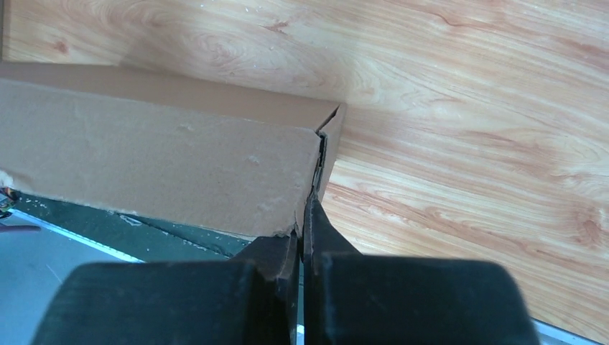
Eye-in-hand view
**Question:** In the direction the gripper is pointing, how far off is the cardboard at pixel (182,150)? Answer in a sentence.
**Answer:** Along where the gripper points, the separation between its tips and the cardboard at pixel (182,150) is 1.1 cm.

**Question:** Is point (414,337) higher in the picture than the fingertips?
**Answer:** No.

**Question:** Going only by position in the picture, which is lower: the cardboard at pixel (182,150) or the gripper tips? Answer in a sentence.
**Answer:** The gripper tips are lower in the picture.

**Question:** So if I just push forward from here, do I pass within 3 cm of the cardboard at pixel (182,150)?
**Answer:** No.

